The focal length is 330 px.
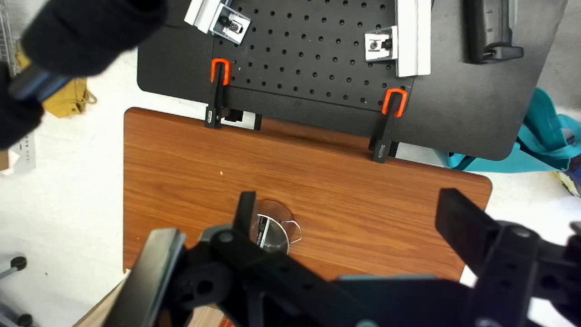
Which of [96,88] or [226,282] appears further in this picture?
[96,88]

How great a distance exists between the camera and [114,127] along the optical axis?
59.09 inches

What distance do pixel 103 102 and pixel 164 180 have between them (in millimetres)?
1123

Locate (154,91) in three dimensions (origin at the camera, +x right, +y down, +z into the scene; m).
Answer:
(-0.226, -0.120, 0.549)

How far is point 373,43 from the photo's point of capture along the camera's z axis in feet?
1.477

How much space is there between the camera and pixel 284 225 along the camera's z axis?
0.515 meters

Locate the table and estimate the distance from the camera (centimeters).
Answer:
(181,159), 56.9 centimeters

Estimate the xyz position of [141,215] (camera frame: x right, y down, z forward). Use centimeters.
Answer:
(-27.7, 9.3, 61.8)

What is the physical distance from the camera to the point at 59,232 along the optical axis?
1763 millimetres

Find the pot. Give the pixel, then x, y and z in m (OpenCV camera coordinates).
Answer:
(282, 238), at (-0.014, 0.111, 0.506)

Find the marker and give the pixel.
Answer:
(263, 229)

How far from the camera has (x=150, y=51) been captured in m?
0.530

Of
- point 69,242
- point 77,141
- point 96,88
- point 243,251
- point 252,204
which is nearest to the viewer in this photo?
point 243,251

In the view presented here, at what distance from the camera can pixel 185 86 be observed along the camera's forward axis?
1.749 ft

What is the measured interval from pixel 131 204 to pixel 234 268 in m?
0.586

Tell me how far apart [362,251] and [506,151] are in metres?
0.254

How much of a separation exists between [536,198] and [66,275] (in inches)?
89.01

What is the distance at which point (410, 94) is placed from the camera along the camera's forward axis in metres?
0.465

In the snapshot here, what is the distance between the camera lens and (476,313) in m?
0.074

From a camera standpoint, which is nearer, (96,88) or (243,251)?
(243,251)
